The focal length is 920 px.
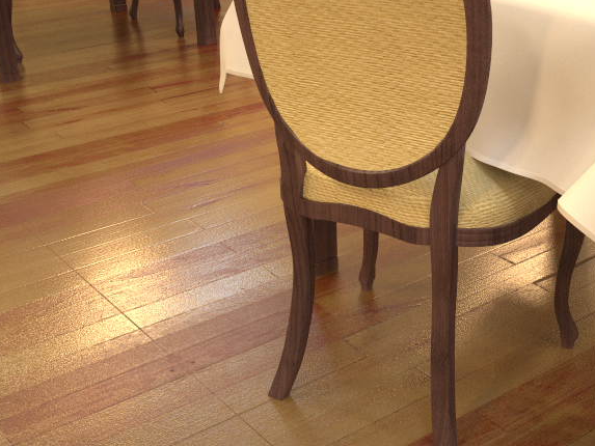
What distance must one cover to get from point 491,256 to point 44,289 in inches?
42.7

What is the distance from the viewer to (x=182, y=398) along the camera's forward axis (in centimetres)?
179

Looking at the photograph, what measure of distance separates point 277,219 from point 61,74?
1768 mm

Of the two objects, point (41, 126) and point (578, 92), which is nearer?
point (578, 92)

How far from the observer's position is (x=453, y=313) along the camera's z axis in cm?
152

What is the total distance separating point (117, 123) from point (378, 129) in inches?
80.2

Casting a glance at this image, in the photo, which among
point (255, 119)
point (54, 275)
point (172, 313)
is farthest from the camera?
point (255, 119)

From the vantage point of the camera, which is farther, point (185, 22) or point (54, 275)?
point (185, 22)

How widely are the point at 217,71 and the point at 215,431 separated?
2.43 m

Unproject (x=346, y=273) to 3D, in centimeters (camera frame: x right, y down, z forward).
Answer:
(12, 12, 222)

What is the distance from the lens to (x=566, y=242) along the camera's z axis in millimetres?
1786

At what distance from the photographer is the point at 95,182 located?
2.82m

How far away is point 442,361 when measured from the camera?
1543mm

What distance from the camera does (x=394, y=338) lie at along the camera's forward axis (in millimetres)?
1947

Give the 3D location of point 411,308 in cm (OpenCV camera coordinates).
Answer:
(26, 19, 206)

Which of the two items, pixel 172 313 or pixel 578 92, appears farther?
pixel 172 313

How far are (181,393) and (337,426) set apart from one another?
327 millimetres

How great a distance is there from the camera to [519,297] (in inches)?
82.0

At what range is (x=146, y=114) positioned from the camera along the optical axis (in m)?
3.39

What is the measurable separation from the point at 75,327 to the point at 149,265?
1.02 feet

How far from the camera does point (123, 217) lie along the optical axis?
2575 millimetres

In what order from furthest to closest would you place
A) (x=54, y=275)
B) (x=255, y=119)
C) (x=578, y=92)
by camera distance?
(x=255, y=119) → (x=54, y=275) → (x=578, y=92)

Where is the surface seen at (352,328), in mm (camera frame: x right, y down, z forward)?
(120, 230, 1993)
